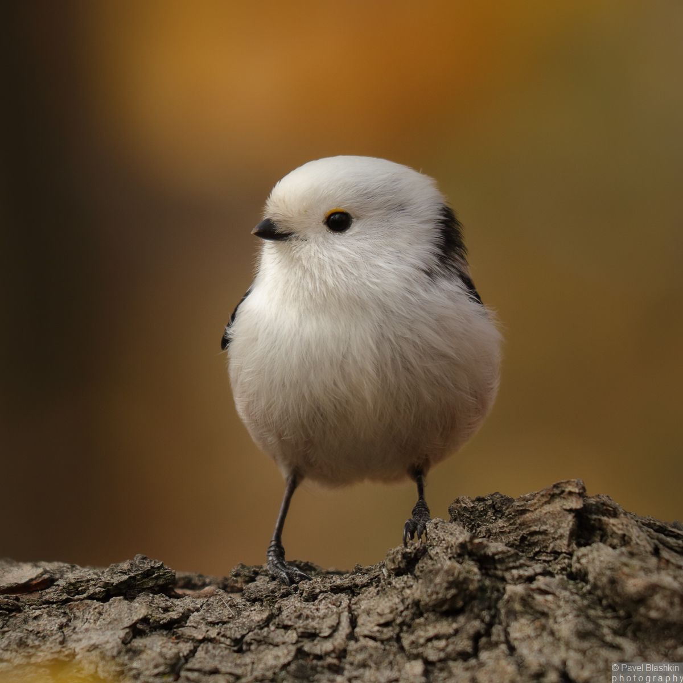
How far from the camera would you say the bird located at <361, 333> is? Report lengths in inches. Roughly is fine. The bird located at <361, 333> has a depth from the camera of 7 in.
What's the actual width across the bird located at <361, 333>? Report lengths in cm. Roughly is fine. The bird located at <361, 333> has a width of 5 cm.
